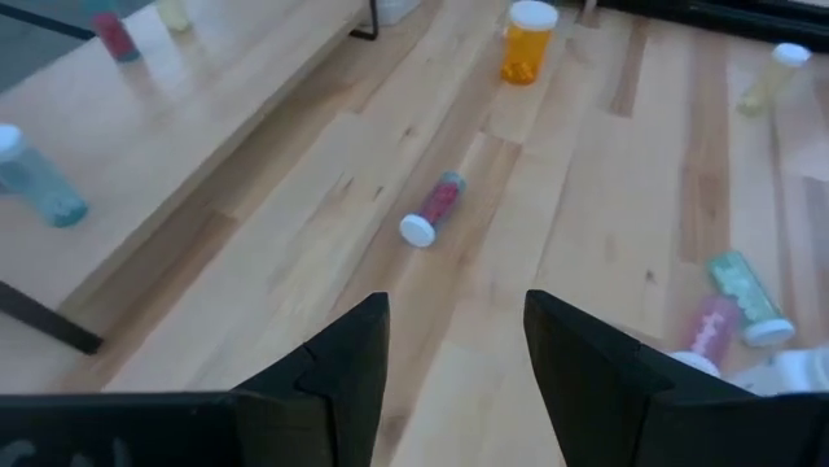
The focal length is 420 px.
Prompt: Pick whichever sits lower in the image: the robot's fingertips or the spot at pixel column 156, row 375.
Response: The spot at pixel column 156, row 375.

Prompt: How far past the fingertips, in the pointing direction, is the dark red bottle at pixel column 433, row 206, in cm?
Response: 20.8 centimetres.

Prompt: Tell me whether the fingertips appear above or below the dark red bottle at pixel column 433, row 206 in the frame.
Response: Below.

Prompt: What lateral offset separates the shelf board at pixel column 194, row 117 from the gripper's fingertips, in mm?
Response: 185 millimetres left.

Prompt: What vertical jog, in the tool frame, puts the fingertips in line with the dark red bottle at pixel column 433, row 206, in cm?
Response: 3.1 centimetres down.

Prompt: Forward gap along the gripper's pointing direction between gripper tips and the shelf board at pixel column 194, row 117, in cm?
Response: 24.0 centimetres.

